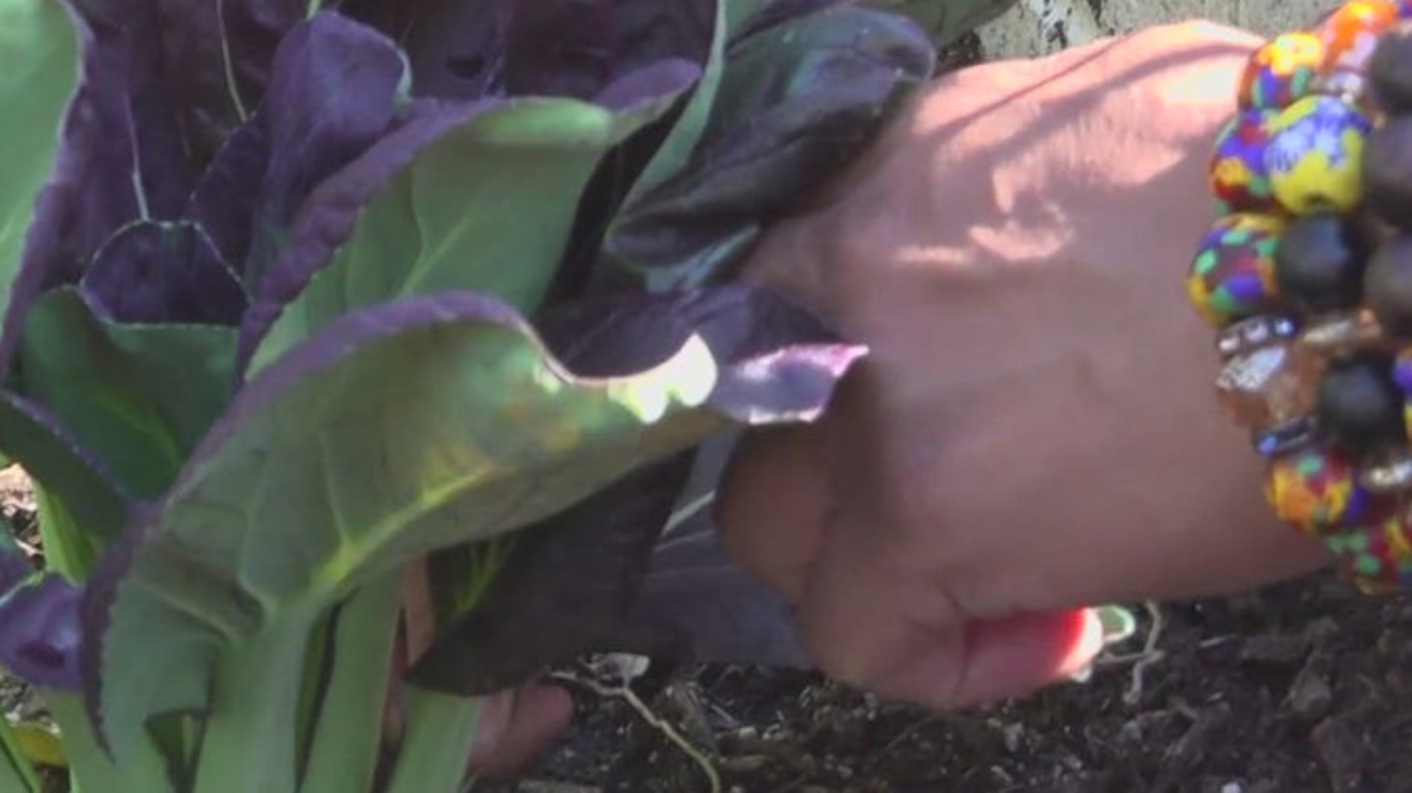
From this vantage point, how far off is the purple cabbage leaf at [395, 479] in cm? 44.8 cm.
